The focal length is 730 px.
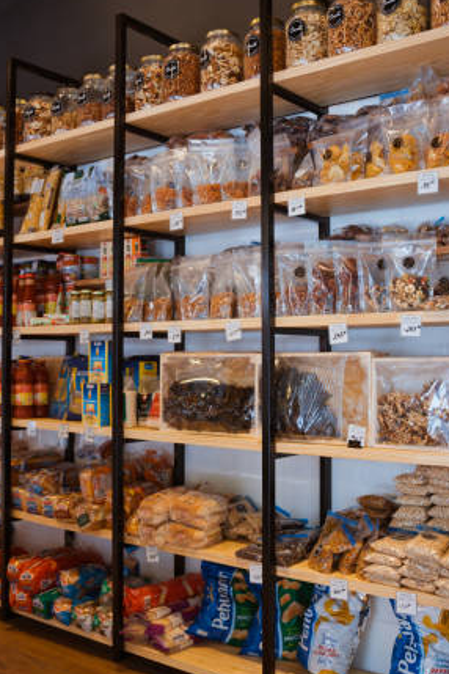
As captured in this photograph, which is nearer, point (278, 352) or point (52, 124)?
point (278, 352)

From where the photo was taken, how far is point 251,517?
2.85 m

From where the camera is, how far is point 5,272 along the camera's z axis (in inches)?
134

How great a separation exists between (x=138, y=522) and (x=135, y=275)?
3.27ft

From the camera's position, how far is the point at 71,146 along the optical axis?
343 cm

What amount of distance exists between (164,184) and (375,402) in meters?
1.27

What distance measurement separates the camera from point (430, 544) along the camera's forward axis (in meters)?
2.22

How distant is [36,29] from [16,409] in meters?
2.14

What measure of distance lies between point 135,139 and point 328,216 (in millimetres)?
1041

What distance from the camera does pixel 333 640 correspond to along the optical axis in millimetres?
2521

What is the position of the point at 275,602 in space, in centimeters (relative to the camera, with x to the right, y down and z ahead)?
(18, 93, 260)

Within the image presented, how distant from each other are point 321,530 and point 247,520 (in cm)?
32

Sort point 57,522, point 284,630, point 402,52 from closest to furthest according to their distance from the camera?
point 402,52
point 284,630
point 57,522

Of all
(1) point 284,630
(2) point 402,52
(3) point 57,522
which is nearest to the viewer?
(2) point 402,52

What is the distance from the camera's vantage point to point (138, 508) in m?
2.98

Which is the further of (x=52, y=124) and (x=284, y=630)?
(x=52, y=124)

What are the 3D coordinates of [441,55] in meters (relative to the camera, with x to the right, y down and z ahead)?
(0.70, -0.91, 2.30)

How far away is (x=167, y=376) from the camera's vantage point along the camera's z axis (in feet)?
9.45

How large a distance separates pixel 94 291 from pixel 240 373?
0.87 m

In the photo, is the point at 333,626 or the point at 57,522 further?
the point at 57,522

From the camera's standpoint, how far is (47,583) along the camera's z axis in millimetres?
3329

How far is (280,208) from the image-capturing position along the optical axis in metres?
2.54

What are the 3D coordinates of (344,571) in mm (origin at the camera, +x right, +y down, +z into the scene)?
(393, 763, 2402)
